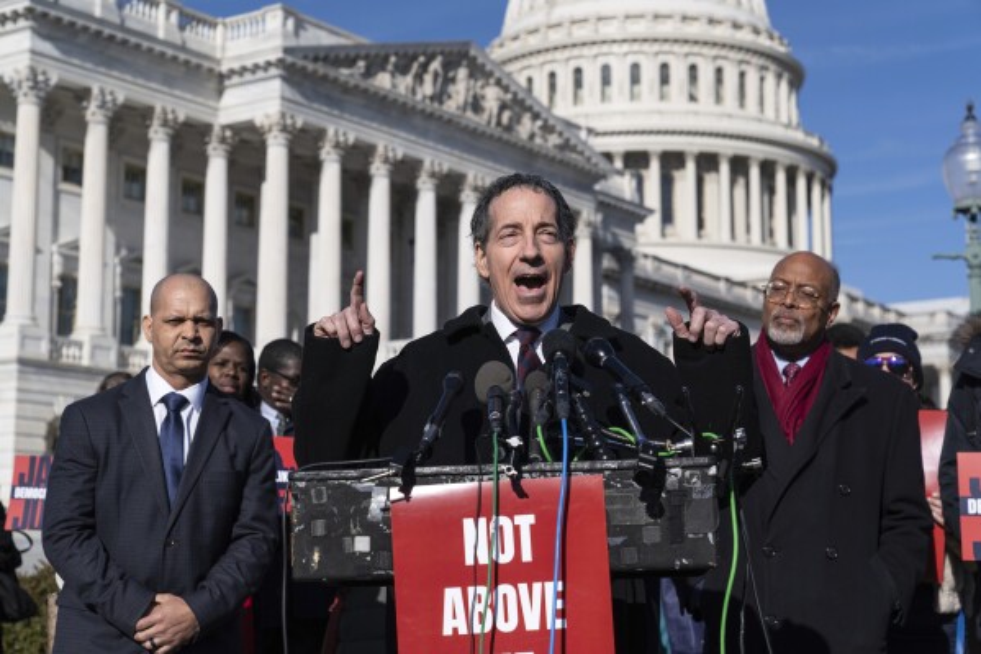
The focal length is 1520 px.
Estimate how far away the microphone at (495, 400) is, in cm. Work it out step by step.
Edge pixels: (503, 362), (491, 432)
Real span parallel to the image plane ≈ 20.9 cm
Apparent span = √((503 − 491)² + (432 − 362)²) = 71 px
Depth = focal length × real span / apparent span = 1520 × 20.9 / 71 = 447.4 cm
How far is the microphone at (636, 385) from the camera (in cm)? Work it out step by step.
Edge pixels: (589, 339), (687, 437)
Real span parallel to the image plane ≈ 39.2 cm
Apparent span = √((687 − 589)² + (437 − 339)²) = 139 px
Depth = focal length × real span / apparent span = 1520 × 39.2 / 139 = 428.7 cm
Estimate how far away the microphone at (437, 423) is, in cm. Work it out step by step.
Edge pixels: (457, 371), (419, 464)
Real span parallel to the image plane ≈ 27.7 cm
Apparent span = √((457 − 419)² + (464 − 371)²) = 100 px
Depth = focal length × real span / apparent span = 1520 × 27.7 / 100 = 421.0 cm
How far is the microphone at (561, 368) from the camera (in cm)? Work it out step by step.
Edge pixels: (559, 328), (559, 419)
Real span parallel to the image plane ≈ 25.5 cm
Apparent span = 419 − 328 = 91 px
Depth = focal length × real span / apparent span = 1520 × 25.5 / 91 = 425.9 cm
